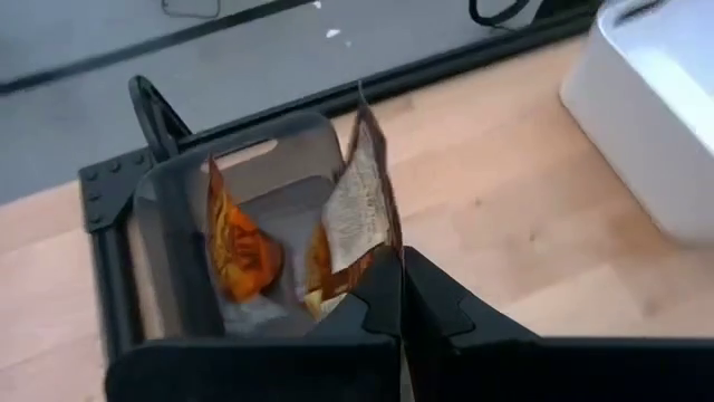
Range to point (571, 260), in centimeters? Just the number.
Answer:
28.8
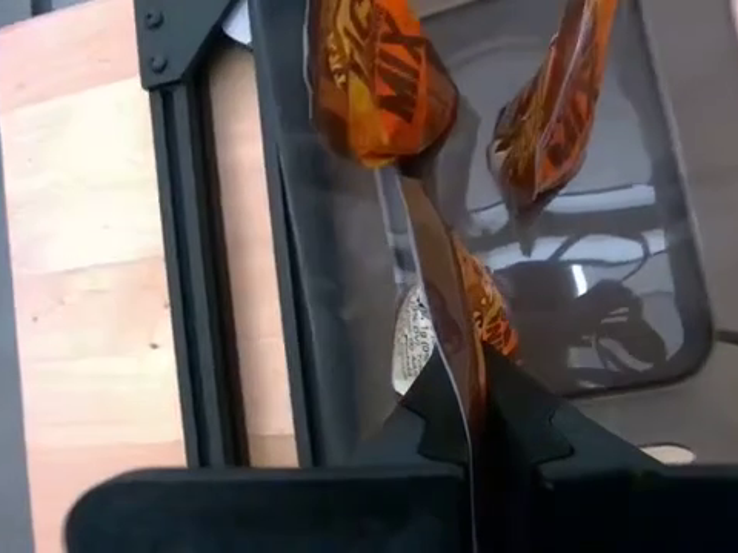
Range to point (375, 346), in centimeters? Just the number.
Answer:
22.1
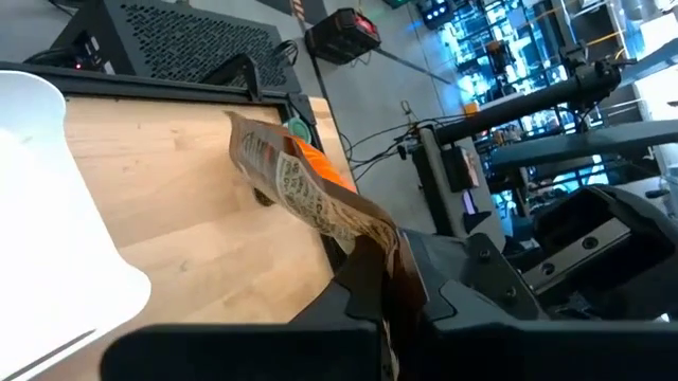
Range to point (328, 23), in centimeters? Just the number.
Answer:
238.3
